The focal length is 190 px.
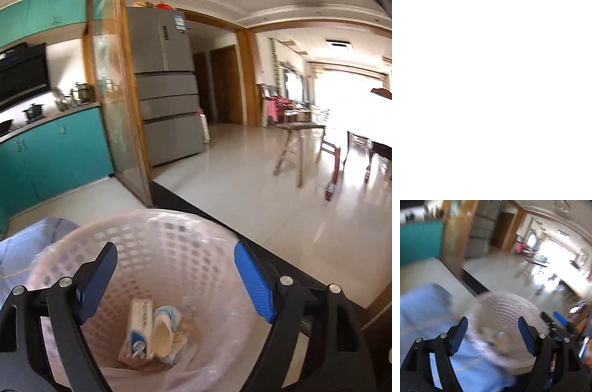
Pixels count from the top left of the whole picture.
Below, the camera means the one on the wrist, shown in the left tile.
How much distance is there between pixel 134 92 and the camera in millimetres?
942

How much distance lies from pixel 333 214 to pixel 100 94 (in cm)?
212.0

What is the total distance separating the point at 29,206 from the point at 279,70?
570.9cm

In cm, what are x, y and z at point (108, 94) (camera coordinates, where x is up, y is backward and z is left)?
(81.4, -119.1, 67.6)

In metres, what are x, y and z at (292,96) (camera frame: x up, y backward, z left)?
(2.797, -4.222, -2.831)

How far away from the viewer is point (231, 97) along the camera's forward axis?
4053 millimetres

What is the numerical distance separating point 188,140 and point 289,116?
116.97 inches

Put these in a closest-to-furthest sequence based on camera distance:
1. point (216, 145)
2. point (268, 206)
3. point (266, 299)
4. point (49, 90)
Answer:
point (266, 299) → point (268, 206) → point (49, 90) → point (216, 145)

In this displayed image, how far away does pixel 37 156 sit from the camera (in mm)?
1193

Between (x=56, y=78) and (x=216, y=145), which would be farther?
(x=216, y=145)

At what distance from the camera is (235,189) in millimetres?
1374

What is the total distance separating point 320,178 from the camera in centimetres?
142.3

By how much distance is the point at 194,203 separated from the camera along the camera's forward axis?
48.58 inches

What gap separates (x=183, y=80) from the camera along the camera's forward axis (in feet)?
5.617

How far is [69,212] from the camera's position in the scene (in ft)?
4.041

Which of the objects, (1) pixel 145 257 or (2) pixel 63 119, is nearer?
(1) pixel 145 257

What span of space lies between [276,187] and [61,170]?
1892 mm

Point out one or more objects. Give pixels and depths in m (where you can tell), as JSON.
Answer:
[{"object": "grey fridge", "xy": [167, 90], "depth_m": 1.659}, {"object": "paper cup", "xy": [163, 328]}, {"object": "glass sliding door", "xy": [119, 120]}, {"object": "dining table", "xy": [385, 141]}, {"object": "wooden stool", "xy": [294, 144], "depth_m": 1.297}, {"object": "white lattice waste basket", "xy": [167, 241], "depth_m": 0.307}]
